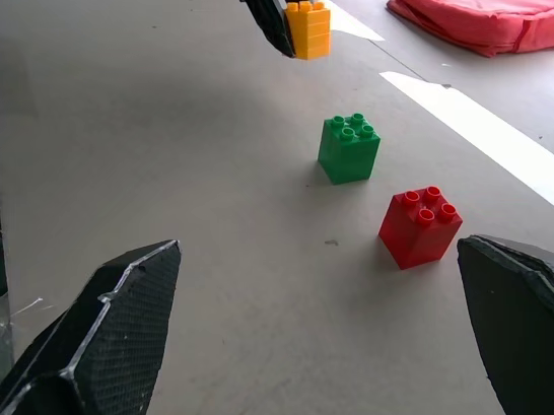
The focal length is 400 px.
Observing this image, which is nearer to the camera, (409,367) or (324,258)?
(409,367)

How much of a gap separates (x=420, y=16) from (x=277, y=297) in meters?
0.47

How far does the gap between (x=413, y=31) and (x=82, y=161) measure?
0.43 meters

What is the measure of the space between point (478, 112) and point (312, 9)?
0.619 feet

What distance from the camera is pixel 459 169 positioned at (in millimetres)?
312

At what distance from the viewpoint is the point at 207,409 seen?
180 mm

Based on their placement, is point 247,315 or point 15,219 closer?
point 247,315

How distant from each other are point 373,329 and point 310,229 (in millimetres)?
76

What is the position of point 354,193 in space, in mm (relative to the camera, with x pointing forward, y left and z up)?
(287, -56, 10)

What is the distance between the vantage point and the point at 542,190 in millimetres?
301

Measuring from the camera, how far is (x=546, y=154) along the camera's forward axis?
33.3cm

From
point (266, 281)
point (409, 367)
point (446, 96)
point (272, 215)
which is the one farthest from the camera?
point (446, 96)

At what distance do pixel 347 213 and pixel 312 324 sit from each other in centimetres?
8.8

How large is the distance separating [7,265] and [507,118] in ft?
1.37

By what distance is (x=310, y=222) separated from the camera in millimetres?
264

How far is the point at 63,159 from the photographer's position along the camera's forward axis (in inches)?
11.54

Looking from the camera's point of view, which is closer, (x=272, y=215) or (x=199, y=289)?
(x=199, y=289)

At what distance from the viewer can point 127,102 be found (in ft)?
1.15

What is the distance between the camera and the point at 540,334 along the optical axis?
6.6cm

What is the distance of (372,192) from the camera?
287 mm

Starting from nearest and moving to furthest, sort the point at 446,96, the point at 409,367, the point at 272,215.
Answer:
the point at 409,367, the point at 272,215, the point at 446,96

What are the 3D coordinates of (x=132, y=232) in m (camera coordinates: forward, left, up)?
(0.249, 0.090, -0.016)

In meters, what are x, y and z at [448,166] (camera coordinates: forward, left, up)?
(0.314, -0.137, 0.032)
